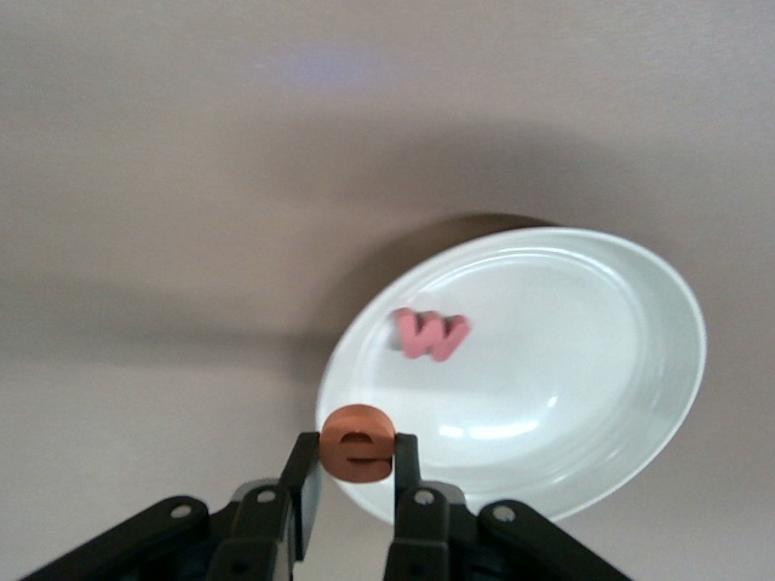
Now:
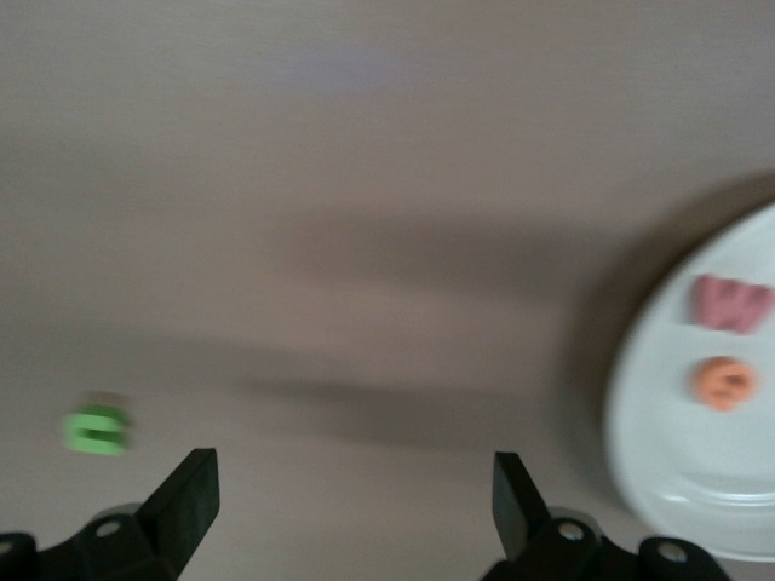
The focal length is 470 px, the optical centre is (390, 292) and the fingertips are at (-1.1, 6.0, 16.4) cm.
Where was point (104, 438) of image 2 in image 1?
out of view
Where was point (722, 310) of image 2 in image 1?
[420, 340]
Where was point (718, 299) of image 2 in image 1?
[416, 330]
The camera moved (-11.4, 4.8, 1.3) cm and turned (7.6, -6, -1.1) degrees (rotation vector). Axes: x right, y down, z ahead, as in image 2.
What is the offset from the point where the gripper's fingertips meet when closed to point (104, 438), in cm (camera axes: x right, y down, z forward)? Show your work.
Same point in image 1: out of view, so can't triangulate
Estimated depth ≈ 23.1 cm
Right of the camera ≈ -14.2 cm
Down from the camera ≈ 7.3 cm
Offset = (right, down, depth) - fingertips = (-14.2, 7.3, 23.1) - (-1.1, 6.0, 16.4) = (-13.1, 1.3, 6.7) cm
Would the fingertips close on that exact spot? no
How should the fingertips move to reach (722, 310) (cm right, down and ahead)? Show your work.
Same point in image 1: (420, 340)
Lens distortion: small
Corrected for the turn = (420, 340) rotated by (-7.6, 6, 1.1) degrees = (470, 406)
Disparity in x = 470 - 722 = -252 px
Pixels from centre = 470 - 390 = 80 px
Depth = (focal length · move right - pixels from centre · move ahead) / disparity = (470 · (-11.4) - 80 · 1.3) / (-252) = (-5358 - 104) / (-252) = -5462 / (-252) = 21.7 cm
Right of the camera ≈ 15.5 cm
Down from the camera ≈ 0.8 cm
Offset = (right, down, depth) - fingertips = (15.5, 0.8, 21.7) - (-1.1, 6.0, 16.4) = (16.6, -5.2, 5.3) cm
Would the fingertips close on that exact spot? no
